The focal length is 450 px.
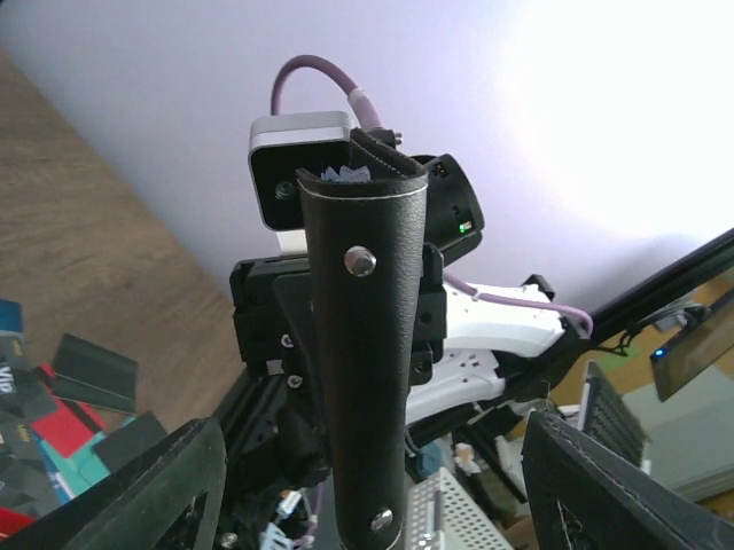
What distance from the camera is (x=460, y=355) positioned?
505mm

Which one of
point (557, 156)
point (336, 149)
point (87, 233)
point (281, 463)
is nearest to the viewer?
point (336, 149)

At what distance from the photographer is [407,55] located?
2.202ft

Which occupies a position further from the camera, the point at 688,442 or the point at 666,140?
the point at 688,442

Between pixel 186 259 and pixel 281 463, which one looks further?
pixel 186 259

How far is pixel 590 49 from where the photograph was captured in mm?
643

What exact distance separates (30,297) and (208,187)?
353mm

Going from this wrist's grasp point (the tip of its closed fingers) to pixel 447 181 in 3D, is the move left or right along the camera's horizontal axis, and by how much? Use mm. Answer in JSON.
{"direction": "right", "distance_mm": 46}

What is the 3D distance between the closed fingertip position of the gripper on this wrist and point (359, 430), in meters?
0.02

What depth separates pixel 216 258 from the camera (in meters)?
0.80

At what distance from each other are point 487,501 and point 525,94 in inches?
39.78

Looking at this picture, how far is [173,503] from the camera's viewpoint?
61 millimetres

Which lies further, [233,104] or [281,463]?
[233,104]

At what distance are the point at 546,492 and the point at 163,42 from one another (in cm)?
82.9

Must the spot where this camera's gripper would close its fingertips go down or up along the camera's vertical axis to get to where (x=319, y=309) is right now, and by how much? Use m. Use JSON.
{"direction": "up", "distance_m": 0.027}

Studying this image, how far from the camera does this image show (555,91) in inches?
26.30

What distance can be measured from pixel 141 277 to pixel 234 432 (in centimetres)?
61.0

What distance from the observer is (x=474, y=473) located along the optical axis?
1206 mm

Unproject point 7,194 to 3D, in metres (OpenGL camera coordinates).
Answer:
(-0.427, 0.099, -0.521)

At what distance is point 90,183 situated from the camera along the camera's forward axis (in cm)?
64.8

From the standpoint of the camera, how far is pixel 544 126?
0.69 metres

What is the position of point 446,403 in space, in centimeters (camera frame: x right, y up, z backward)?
(8.3, -13.9, -49.9)

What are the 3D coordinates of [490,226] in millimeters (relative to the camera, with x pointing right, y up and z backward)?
(198, 88, -749)

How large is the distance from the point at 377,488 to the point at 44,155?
70.1 cm

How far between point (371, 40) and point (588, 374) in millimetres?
632

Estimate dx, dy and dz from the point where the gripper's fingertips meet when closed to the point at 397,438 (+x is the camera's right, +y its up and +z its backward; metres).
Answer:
(0.006, -0.007, -0.021)

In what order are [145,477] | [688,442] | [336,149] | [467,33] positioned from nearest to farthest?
[145,477] < [336,149] < [467,33] < [688,442]
